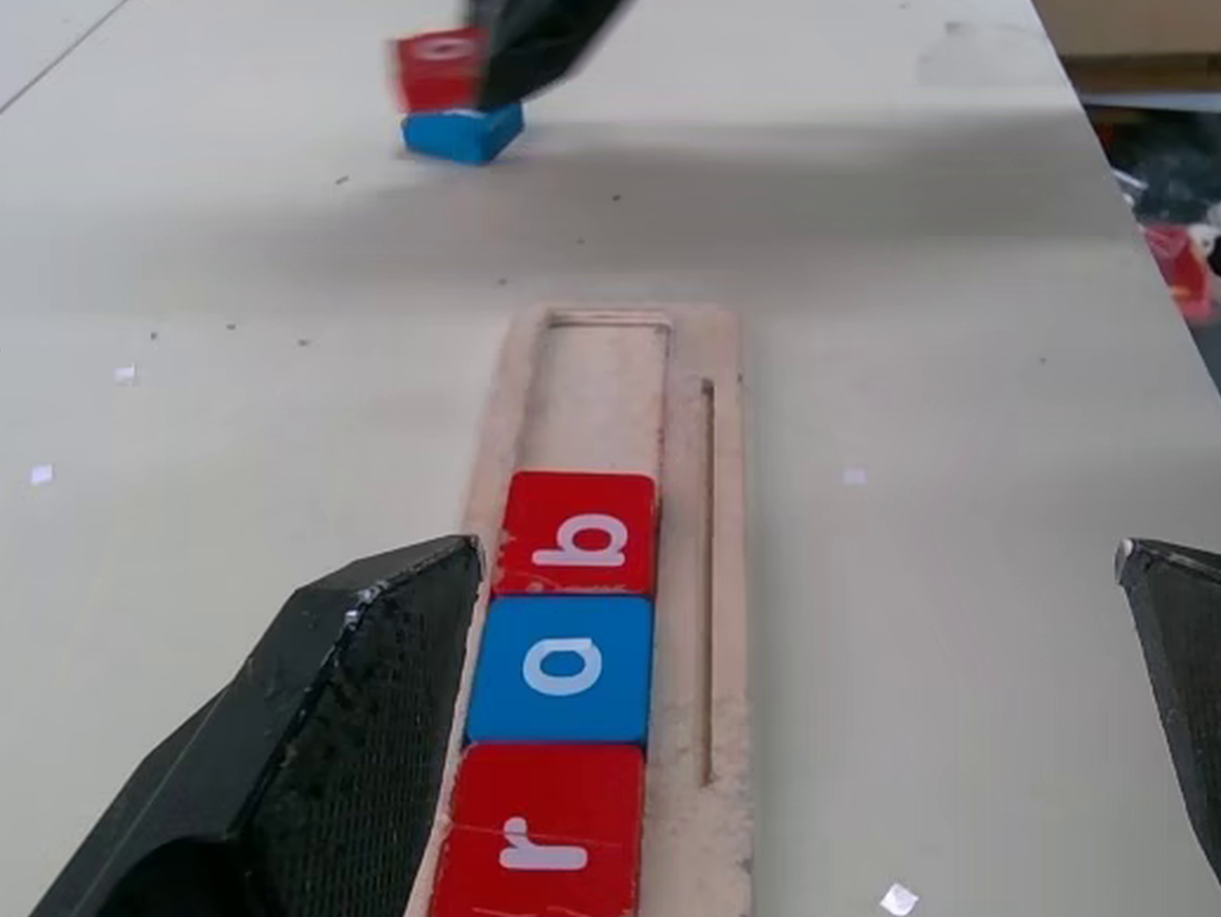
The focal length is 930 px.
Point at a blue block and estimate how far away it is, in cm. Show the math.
Location: (566, 663)
Edges: (478, 668), (650, 670)
Span in the image = sqrt((650 - 478)^2 + (670 - 668)^2) = 172 px
Real span ≈ 3.1 cm
Distance = focal length * real span / span in the image = 930 * 3.1 / 172 = 16.8 cm
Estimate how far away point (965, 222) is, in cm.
28.4
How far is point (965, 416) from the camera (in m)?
0.23
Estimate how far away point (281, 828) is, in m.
0.06
